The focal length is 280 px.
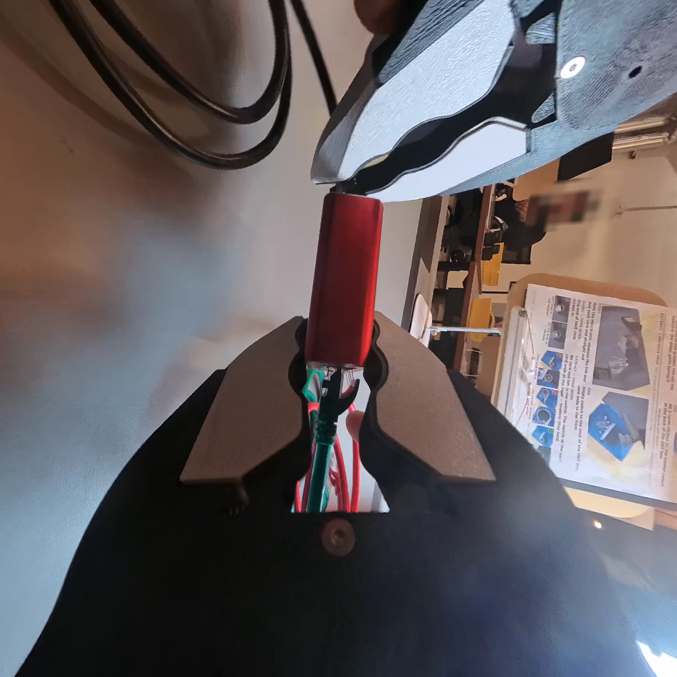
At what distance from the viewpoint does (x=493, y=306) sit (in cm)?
304.9

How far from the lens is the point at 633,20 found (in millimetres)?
82

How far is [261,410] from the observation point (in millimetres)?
79

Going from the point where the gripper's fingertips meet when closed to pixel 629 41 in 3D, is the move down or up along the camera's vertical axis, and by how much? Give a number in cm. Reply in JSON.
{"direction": "up", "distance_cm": 8.2}

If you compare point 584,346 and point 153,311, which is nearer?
point 153,311

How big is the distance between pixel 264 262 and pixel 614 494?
0.57 metres

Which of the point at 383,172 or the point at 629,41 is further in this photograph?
the point at 383,172

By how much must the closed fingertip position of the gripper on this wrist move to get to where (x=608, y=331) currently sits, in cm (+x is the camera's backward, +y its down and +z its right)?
(-29.0, -0.3, 41.3)

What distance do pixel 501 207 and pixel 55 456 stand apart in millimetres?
2624

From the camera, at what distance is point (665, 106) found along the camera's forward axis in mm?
3585

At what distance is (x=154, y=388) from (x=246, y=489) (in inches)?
3.48

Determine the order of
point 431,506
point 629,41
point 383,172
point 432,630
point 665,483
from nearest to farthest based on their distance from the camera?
point 432,630 → point 431,506 → point 629,41 → point 383,172 → point 665,483

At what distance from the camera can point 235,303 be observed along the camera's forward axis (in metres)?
0.16

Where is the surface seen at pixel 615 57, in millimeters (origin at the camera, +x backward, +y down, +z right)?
(-91, -90, 89)

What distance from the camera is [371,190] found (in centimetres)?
14.3

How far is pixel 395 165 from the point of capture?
13.7cm

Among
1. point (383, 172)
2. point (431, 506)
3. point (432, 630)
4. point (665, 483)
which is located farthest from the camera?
point (665, 483)

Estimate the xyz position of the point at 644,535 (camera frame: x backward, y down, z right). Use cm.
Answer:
(-191.3, 132.6, 205.7)

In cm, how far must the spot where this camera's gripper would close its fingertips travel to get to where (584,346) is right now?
47.7

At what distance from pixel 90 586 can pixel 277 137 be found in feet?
0.61

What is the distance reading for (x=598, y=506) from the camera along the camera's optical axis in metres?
0.41

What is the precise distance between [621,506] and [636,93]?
1.768ft

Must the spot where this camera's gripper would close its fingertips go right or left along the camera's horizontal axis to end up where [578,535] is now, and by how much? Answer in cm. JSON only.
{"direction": "right", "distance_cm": 4.6}

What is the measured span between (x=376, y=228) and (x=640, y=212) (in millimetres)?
5525

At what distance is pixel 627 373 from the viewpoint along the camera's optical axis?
1.398ft

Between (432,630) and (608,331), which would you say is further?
(608,331)

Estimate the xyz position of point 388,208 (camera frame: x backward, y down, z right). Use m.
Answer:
(-0.333, -0.153, 0.058)
